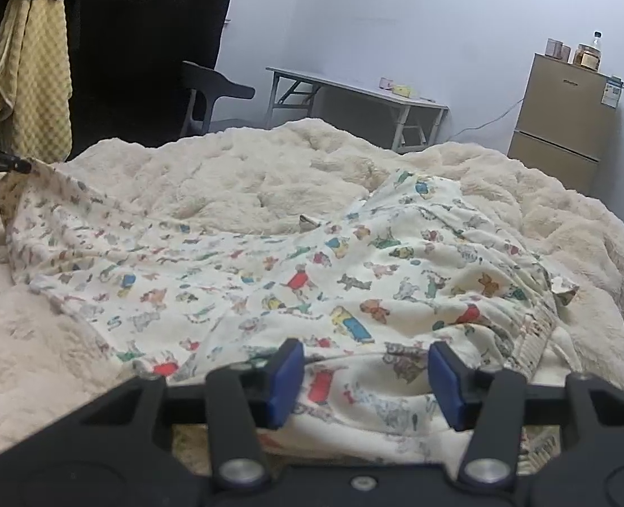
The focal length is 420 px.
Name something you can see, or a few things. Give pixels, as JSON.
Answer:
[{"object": "garment", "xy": [295, 278]}, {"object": "blanket", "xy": [13, 363]}]

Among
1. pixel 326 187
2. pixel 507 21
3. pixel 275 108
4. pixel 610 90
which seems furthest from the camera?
pixel 275 108

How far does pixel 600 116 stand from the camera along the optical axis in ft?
4.029

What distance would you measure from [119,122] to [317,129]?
1.249m

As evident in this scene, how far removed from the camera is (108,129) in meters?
1.982

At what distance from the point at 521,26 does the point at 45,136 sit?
7.160 ft

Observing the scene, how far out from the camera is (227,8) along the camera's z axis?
7.146 ft

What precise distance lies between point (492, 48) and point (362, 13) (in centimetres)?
92.2

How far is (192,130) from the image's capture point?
198.9cm

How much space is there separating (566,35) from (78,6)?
213.4 cm

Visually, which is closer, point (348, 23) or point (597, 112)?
point (597, 112)

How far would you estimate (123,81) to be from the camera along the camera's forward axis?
193.4cm

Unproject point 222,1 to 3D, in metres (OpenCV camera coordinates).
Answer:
(-0.579, -1.490, 2.135)

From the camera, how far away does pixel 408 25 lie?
6.967 feet

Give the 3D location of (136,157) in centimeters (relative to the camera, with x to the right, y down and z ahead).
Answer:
(-43.0, -22.8, 93.5)

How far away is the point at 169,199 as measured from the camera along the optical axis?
79.5 centimetres

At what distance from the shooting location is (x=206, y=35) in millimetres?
2175

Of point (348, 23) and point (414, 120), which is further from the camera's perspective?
point (348, 23)
